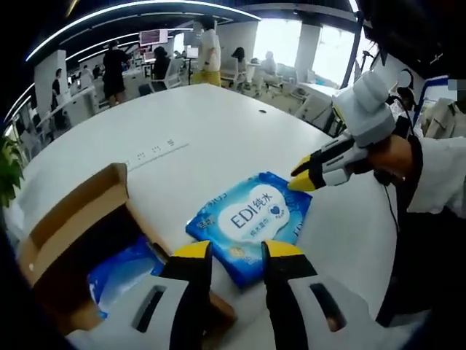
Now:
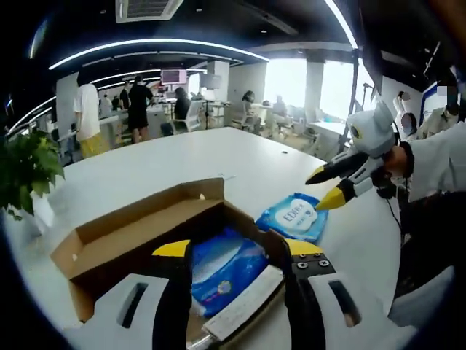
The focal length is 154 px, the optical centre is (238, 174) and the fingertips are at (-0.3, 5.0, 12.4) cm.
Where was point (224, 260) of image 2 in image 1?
[131, 288]
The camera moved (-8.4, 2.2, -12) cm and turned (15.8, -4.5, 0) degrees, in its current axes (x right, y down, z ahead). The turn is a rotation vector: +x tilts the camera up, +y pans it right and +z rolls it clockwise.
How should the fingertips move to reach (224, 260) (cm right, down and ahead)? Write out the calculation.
Same point in image 1: (131, 288)
Lens distortion: too large to triangulate
Estimated depth ≈ 18.6 cm
Right of the camera ≈ -1.9 cm
Down from the camera ≈ 11.8 cm
From the fingertips = (right, down, depth) - fingertips = (-1.9, 11.8, 18.6) - (-0.3, 5.0, 12.4) = (-1.6, 6.8, 6.2) cm
Is that point where the fingertips would close? no
